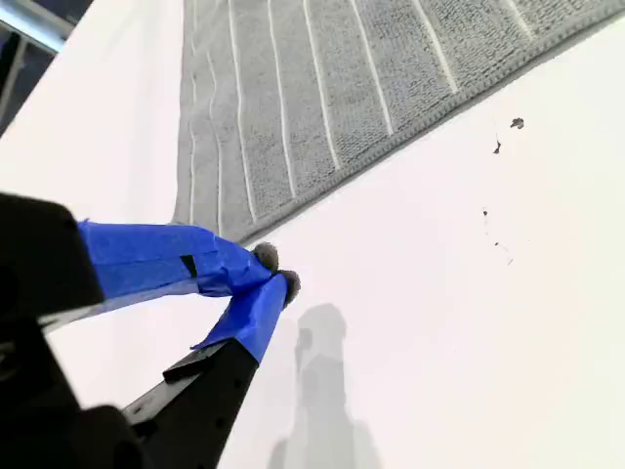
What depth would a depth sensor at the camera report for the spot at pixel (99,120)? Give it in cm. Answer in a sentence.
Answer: That's 43.5 centimeters.
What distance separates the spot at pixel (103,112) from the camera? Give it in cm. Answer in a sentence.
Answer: The camera is 43.4 centimeters from the spot at pixel (103,112).
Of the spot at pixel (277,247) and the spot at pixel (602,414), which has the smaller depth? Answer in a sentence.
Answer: The spot at pixel (602,414) is closer to the camera.
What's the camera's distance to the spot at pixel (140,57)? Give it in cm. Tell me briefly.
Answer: 40.4 centimeters or so.
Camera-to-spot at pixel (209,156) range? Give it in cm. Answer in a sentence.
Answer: The depth is 25.5 centimeters.
